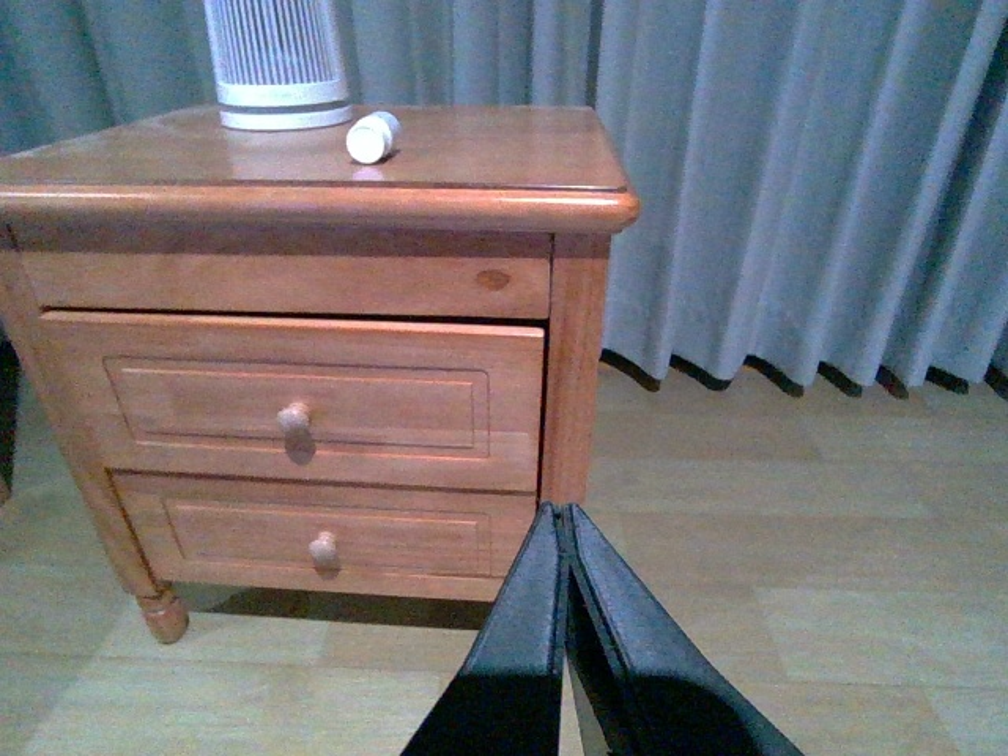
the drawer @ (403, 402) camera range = 48.7 centimeters
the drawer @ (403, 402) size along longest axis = 37.3 centimeters
